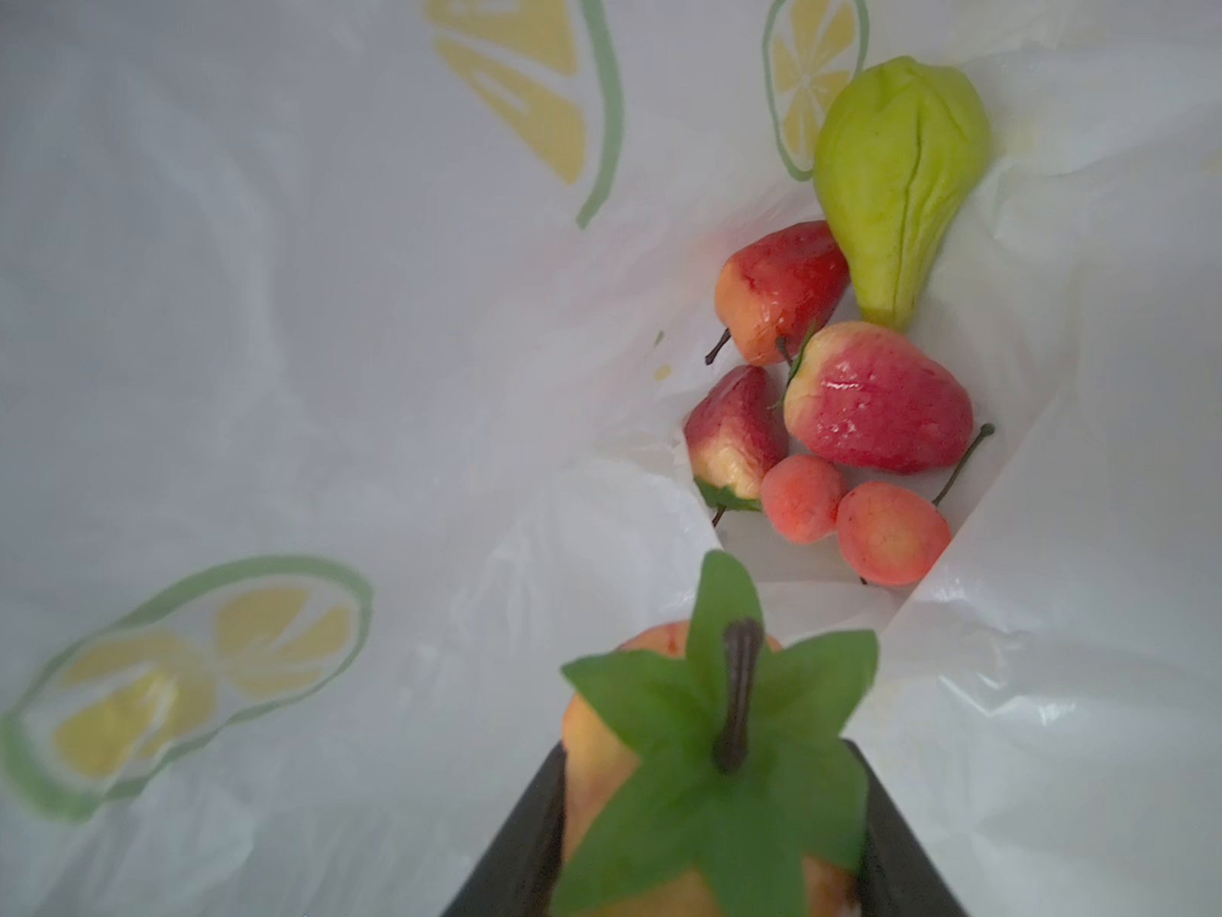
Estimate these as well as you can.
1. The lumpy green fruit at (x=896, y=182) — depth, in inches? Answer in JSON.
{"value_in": 7.7}
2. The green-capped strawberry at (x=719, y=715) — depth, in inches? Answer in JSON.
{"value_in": 3.1}
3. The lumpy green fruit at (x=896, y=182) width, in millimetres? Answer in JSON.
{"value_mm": 62}
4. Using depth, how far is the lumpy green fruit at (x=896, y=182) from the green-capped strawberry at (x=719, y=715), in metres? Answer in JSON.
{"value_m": 0.196}
